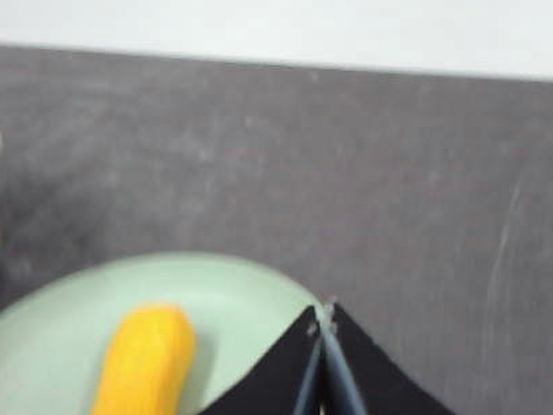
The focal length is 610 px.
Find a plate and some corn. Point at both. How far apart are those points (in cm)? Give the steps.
Plate: at (14, 354), depth ≈ 33.5 cm
Corn: at (142, 370), depth ≈ 29.3 cm
Offset in the image plane ≈ 8.2 cm
Depth offset = 33.5 - 29.3 = 4.2 cm
Distance = sqrt(offset in the image plane^2 + depth offset^2) = sqrt(8.2^2 + 4.2^2) = 9.2 cm
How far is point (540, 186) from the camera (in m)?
0.519
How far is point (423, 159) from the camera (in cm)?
56.2
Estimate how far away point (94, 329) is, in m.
0.360
